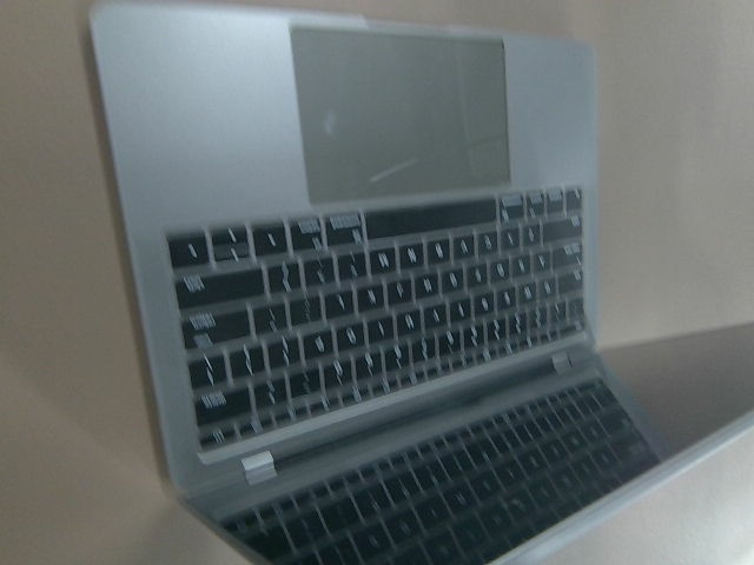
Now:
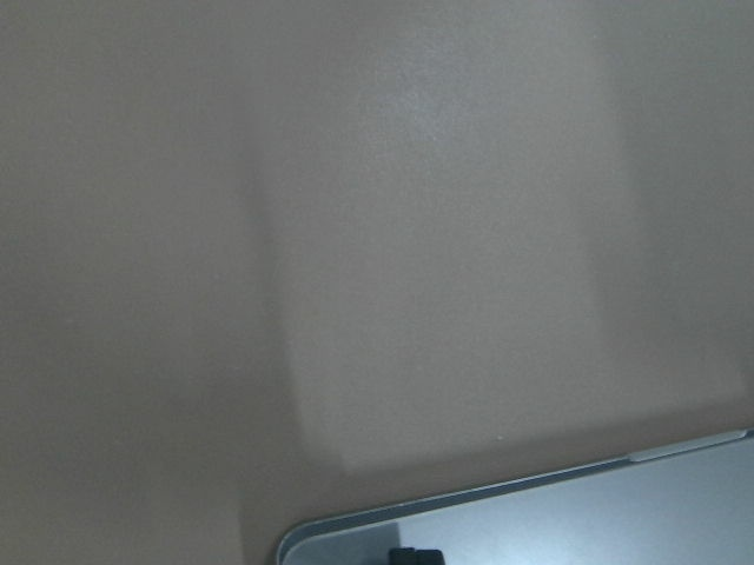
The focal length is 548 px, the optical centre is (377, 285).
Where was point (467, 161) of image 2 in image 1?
out of view
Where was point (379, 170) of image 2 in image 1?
out of view
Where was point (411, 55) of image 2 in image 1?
out of view
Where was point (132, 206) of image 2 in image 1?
out of view
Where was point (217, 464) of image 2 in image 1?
out of view
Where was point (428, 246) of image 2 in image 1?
out of view
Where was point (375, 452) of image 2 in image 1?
out of view
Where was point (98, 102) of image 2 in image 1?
out of view
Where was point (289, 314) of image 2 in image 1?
out of view
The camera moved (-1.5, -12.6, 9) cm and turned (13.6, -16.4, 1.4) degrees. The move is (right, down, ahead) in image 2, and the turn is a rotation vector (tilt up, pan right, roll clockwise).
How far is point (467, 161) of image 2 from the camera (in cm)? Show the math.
In image 1: out of view, so can't triangulate
Estimated depth: about 20.7 cm
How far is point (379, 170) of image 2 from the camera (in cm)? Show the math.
In image 1: out of view, so can't triangulate
Estimated depth: about 19.8 cm
